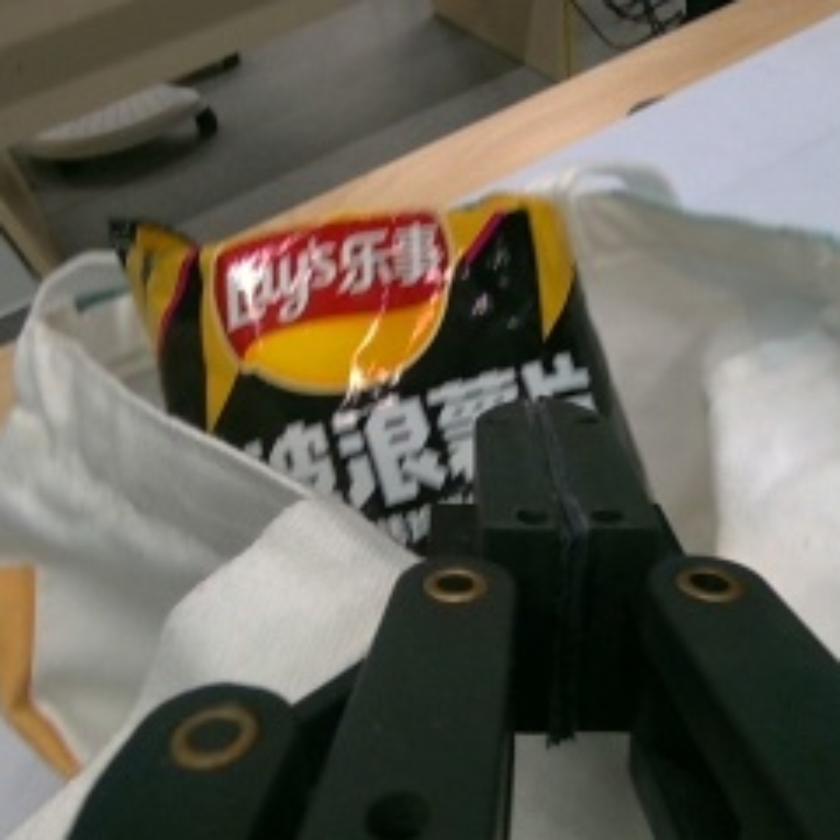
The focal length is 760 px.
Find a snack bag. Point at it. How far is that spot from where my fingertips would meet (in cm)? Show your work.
Where the fingertips would meet: at (525, 463), depth ≈ 11.2 cm
Snack bag: at (355, 327), depth ≈ 17.3 cm
Forward = object depth - fingertip depth = 17.3 - 11.2 = 6.1 cm
Right of the fingertips ≈ -3.3 cm
Down from the fingertips ≈ -2.7 cm
Distance = sqrt(forward^2 + right^2 + down^2) = sqrt(6.1^2 + (-3.3)^2 + (-2.7)^2) = 7.4 cm
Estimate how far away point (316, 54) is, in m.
1.961
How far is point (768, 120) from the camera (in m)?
0.429
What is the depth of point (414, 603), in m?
0.068
